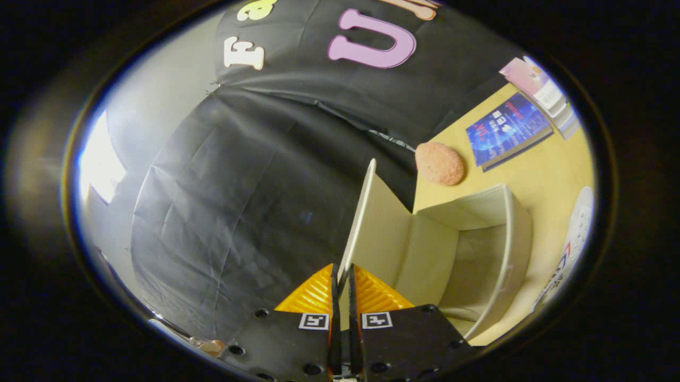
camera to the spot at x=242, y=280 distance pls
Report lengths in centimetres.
About 52.2 centimetres from the camera.
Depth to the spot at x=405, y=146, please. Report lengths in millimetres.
Around 839 millimetres.
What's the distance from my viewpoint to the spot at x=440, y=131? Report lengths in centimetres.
67.7 centimetres.
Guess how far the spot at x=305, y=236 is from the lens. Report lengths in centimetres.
Close to 62.9 centimetres.
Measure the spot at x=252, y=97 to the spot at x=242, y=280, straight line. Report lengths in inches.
I'd say 41.2 inches.
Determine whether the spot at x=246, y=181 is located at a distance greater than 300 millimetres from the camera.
Yes
